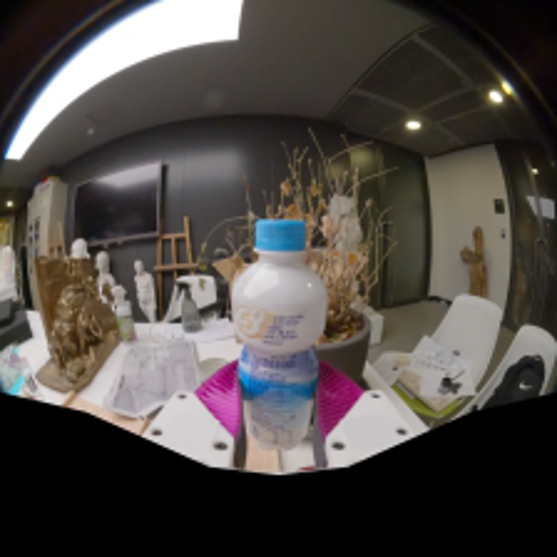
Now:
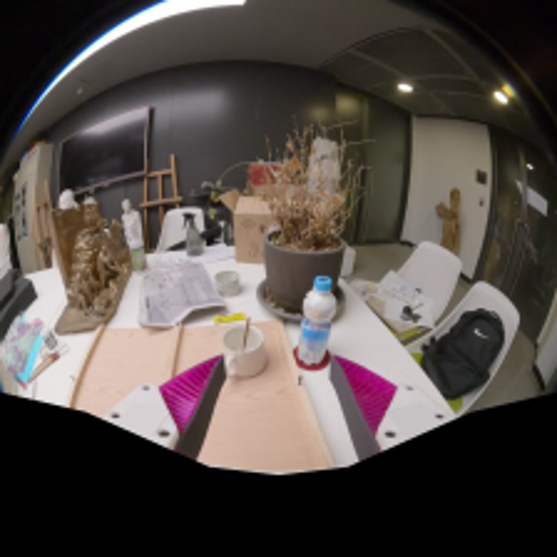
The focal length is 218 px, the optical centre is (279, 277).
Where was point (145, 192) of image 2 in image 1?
[159, 255]
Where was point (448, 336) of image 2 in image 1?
[493, 400]
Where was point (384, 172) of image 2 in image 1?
[405, 226]
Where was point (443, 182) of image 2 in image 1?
[465, 224]
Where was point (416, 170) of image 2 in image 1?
[436, 218]
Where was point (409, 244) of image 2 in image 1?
[436, 300]
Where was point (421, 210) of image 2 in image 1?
[446, 260]
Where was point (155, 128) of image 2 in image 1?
[168, 186]
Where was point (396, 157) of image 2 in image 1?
[416, 208]
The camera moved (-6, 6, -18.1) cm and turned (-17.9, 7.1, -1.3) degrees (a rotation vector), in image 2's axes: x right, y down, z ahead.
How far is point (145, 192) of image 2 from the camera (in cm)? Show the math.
In image 1: (159, 255)
Lens distortion: too large to triangulate
Depth ~ 200.3 cm
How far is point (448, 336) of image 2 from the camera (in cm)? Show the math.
In image 1: (493, 400)
Lens distortion: too large to triangulate
Depth ~ 70.8 cm
